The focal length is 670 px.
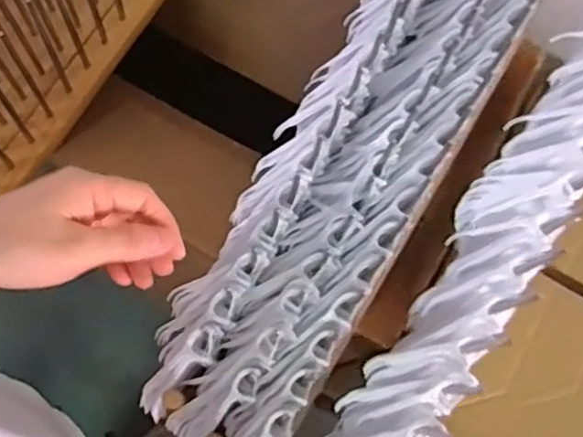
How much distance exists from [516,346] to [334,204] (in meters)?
0.197

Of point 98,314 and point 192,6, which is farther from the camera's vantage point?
point 98,314

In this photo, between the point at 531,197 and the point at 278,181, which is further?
the point at 278,181

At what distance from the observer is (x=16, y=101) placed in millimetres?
551

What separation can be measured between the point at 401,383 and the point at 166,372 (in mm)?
148

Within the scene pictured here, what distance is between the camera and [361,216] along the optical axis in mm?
460

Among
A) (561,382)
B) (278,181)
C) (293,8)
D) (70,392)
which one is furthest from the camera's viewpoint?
(70,392)

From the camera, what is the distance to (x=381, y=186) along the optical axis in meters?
0.470

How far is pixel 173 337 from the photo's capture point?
45.6 centimetres

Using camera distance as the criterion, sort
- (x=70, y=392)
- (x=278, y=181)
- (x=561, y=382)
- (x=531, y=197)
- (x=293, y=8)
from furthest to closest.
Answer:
1. (x=70, y=392)
2. (x=293, y=8)
3. (x=561, y=382)
4. (x=278, y=181)
5. (x=531, y=197)

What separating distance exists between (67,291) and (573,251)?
98.8 cm

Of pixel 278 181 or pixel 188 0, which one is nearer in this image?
pixel 278 181

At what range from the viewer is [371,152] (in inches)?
18.79

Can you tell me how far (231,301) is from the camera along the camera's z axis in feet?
1.417

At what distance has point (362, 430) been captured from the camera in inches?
15.91

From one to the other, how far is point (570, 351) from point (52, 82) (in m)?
0.477

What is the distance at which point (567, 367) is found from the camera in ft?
1.812

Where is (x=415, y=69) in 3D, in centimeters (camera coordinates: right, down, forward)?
(8.9, -11.0, 50.6)

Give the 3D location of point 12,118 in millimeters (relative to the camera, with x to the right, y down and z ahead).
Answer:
(-241, -87, 547)

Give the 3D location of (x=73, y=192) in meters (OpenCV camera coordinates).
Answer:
(-0.116, -0.014, 0.342)

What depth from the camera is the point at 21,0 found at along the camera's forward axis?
0.579 m

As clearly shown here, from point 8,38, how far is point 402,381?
44.3cm

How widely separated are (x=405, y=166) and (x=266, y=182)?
0.096m
